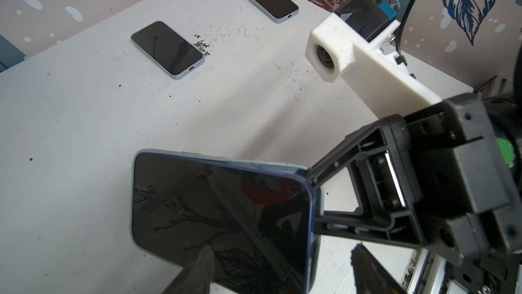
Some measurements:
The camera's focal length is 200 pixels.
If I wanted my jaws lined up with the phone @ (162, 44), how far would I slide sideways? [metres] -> 0.232 metres to the left
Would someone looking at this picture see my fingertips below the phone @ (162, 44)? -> yes
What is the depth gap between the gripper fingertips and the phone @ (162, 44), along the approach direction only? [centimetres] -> 37.4 centimetres
